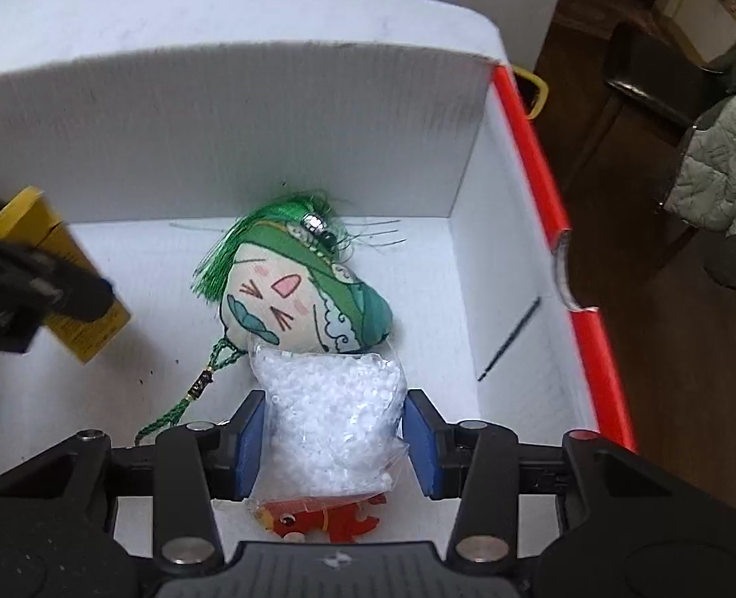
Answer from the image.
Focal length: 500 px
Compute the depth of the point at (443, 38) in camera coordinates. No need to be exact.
From the lens, the point at (443, 38) is about 39 cm away.

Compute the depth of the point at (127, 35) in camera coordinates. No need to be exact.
From the lens, the point at (127, 35) is about 36 cm away.

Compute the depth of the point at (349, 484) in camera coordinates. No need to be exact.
From the lens, the point at (349, 484) is about 13 cm away.

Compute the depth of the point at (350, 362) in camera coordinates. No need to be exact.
From the lens, the point at (350, 362) is about 15 cm away.

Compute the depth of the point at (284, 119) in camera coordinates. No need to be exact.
From the lens, the point at (284, 119) is about 22 cm away.

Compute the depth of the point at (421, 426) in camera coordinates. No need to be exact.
From the lens, the point at (421, 426) is about 12 cm away.

